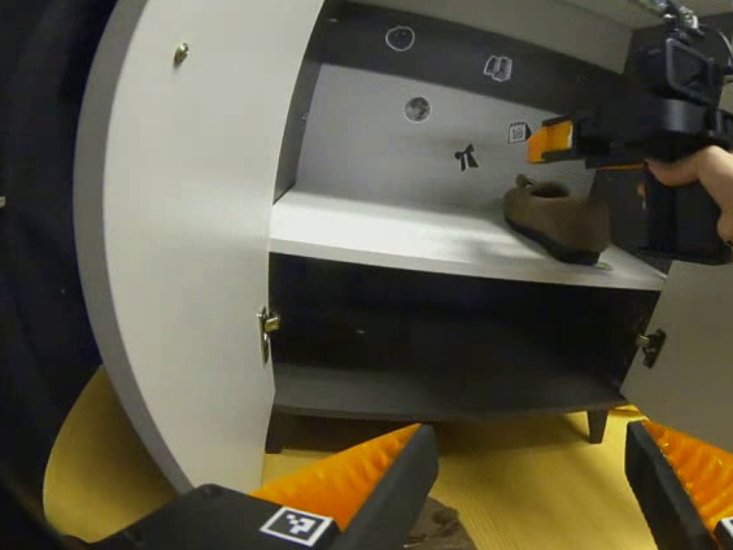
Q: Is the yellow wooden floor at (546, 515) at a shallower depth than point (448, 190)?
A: Yes
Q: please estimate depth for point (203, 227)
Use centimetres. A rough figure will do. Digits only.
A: 22
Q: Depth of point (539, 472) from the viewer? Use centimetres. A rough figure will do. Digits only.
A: 48
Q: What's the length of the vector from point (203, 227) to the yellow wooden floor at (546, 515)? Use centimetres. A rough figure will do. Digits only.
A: 50
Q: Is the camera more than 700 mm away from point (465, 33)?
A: No
